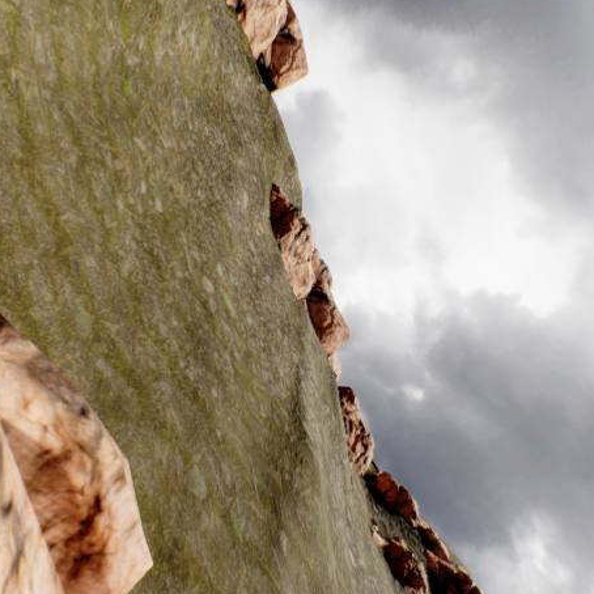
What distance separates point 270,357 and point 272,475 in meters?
11.3

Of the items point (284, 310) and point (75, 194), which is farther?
point (284, 310)

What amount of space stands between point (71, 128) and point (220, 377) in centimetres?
1327

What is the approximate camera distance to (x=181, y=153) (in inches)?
1157

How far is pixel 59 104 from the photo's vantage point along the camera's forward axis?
52.8 ft

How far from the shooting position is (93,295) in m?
14.9

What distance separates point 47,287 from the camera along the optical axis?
1260 centimetres

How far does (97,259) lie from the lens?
15.9 metres

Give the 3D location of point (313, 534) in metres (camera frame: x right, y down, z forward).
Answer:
(0.84, 12.62, 22.73)

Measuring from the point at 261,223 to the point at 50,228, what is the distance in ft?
116

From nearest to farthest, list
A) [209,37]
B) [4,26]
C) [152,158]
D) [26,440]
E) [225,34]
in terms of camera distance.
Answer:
1. [26,440]
2. [4,26]
3. [152,158]
4. [209,37]
5. [225,34]

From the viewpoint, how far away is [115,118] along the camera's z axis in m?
21.0

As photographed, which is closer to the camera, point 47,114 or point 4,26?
point 4,26

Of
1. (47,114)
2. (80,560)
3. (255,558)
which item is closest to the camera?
(80,560)

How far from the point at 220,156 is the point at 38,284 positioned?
28.4 m

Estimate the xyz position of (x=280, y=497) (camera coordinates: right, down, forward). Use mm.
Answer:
(-856, 10152, 21581)

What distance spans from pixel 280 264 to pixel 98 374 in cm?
3863

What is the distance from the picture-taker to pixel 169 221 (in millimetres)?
24141

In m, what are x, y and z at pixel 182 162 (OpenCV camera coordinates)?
(-8.07, -9.44, 29.11)

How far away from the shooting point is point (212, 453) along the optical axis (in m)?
17.7

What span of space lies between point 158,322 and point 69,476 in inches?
451

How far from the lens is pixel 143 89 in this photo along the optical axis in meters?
24.8

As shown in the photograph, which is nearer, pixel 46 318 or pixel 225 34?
pixel 46 318
